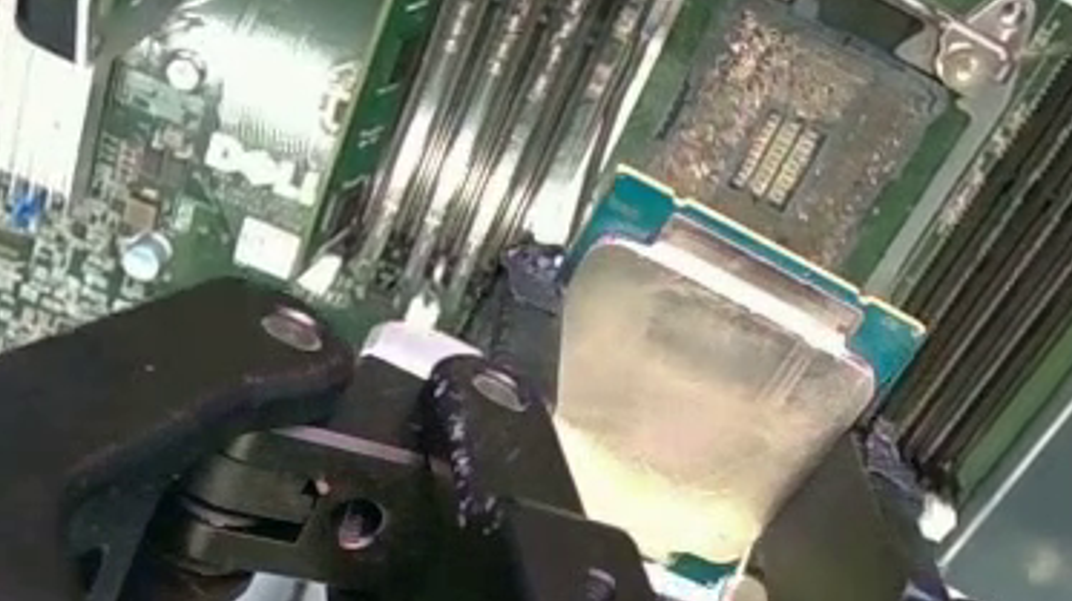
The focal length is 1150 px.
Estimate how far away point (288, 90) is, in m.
0.240
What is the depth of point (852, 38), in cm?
22.9
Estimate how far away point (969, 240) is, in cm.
25.5
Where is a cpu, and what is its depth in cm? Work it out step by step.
Location: (708, 378)
Edge pixels: (561, 314), (817, 458)
Apparent span = √((817 − 561)² + (458 − 314)²) = 294 px
Actual span ≈ 3.9 cm
Depth = focal length × actual span / apparent span = 1150 × 3.9 / 294 = 15.3 cm
